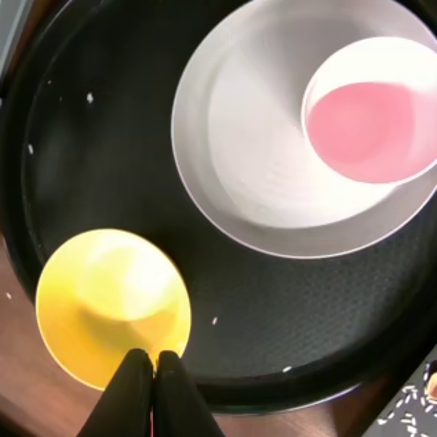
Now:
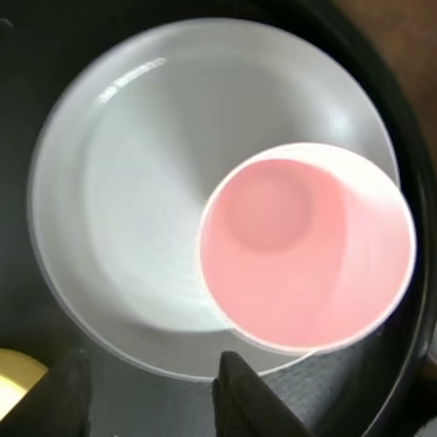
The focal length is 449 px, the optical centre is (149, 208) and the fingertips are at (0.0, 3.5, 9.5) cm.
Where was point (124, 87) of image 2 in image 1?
[240, 40]
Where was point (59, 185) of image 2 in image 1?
[191, 110]
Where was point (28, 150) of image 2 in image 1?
[171, 90]
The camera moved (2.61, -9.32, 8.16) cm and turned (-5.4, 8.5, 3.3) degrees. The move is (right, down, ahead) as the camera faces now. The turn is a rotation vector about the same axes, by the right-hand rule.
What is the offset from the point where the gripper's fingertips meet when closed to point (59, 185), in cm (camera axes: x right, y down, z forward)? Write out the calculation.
Same point in image 1: (191, 110)
Lens distortion: small
With the camera's turn undone = (191, 110) rotated by (5.4, -8.5, -3.3) degrees = (117, 64)
Disparity in y = 64 − 185 = -121 px
Pixels from centre = 64 − 208 = -144 px
Depth = (focal length × move down − pixels from centre × move ahead) / disparity = (449 × (-9.32) − (-144) × 8.16) / (-121) = (-4184.68 − (-1175.04)) / (-121) = -3009.64 / (-121) = 24.9 cm
Right of the camera = (x − centre x) × depth / focal length = (59 − 149) × 24.9 / 449 = -5.0 cm
Down from the camera = (y − centre y) × depth / focal length = (185 − 208) × 24.9 / 449 = -1.3 cm
Offset = (right, down, depth) − fingertips = (-5.0, -1.3, 24.9) − (0.0, 3.5, 9.5) = (-5.0, -4.8, 15.4) cm
Between the fingers? no
